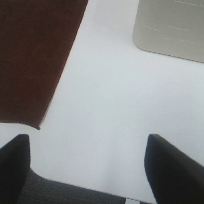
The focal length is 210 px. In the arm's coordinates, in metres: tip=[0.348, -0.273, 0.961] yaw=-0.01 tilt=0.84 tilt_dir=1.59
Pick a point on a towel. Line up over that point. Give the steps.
Towel: at (7, 60)
Going straight down, the gripper lands at: (87, 183)
Offset right in the image ≈ -0.154 m
Offset up in the image ≈ 0.218 m
Image right, in the arm's axes = (cos(yaw), sin(yaw)) = (cos(-0.01), sin(-0.01)) = (1.000, -0.010)
Image up, in the arm's axes = (-sin(yaw), cos(yaw)) = (0.010, 1.000)
Move = offset right * image right + offset up * image up = -0.154 * (1.000, -0.010) + 0.218 * (0.010, 1.000) = (-0.152, 0.220) m
New position = tip + move = (0.348, -0.273) + (-0.152, 0.220) = (0.196, -0.053) m
Length of the move = sqrt((-0.152)^2 + 0.220^2) = 0.267 m
Lined up to begin with (within 0.02 m)? 0.267 >= 0.02, so no
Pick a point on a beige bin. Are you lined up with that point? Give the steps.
Beige bin: at (181, 30)
Going straight down, the gripper lands at: (87, 183)
Offset right in the image ≈ 0.149 m
Offset up in the image ≈ 0.220 m
Image right, in the arm's axes = (cos(yaw), sin(yaw)) = (cos(-0.01), sin(-0.01)) = (1.000, -0.010)
Image up, in the arm's axes = (-sin(yaw), cos(yaw)) = (0.010, 1.000)
Move = offset right * image right + offset up * image up = 0.149 * (1.000, -0.010) + 0.220 * (0.010, 1.000) = (0.151, 0.219) m
New position = tip + move = (0.348, -0.273) + (0.151, 0.219) = (0.499, -0.054) m
Length of the move = sqrt(0.151^2 + 0.219^2) = 0.266 m
Lined up (within 0.02 m)? 0.266 >= 0.02, so no
